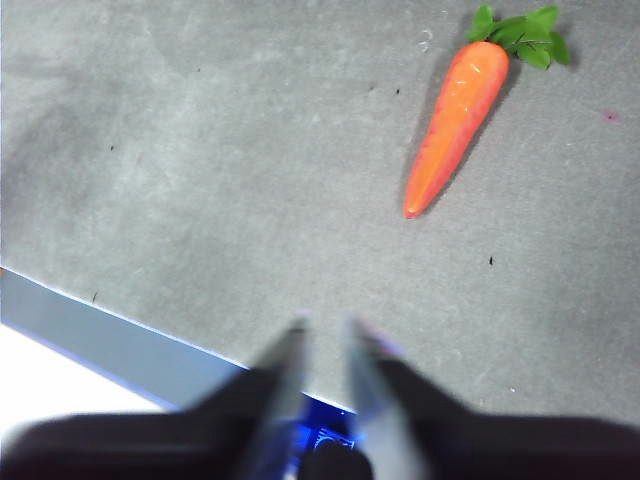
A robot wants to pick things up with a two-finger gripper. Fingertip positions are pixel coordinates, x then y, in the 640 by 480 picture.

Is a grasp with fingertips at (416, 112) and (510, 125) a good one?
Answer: Yes

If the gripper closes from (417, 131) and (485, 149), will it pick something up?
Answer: Yes

